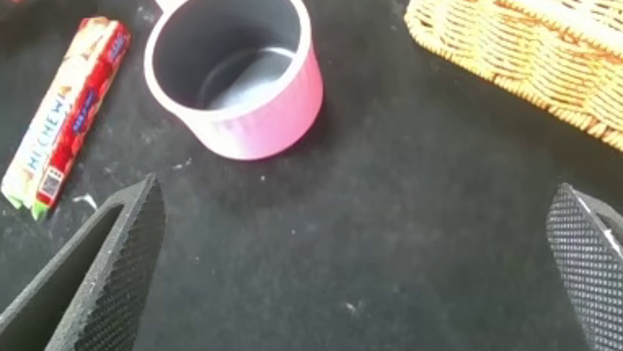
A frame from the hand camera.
how far pixel 54,0 from pixel 214,286
Answer in inches.
=> 10.2 inches
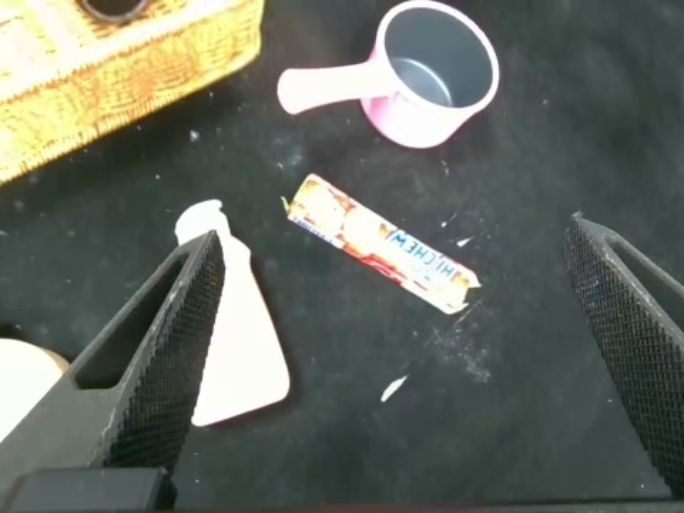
how far pixel 421,255 from pixel 124,170
Answer in inches.
=> 7.3 inches
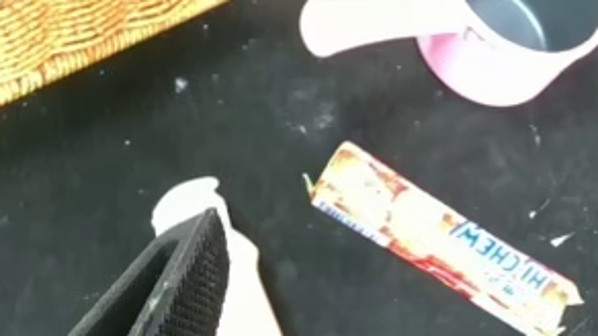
how far pixel 527,166 from pixel 306,191
Answer in inches.
=> 4.6 inches
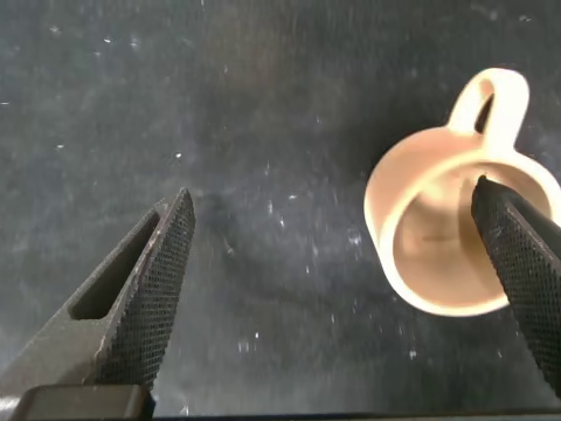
how far pixel 485,34 from pixel 462,43
Answer in inches.
=> 0.3 inches
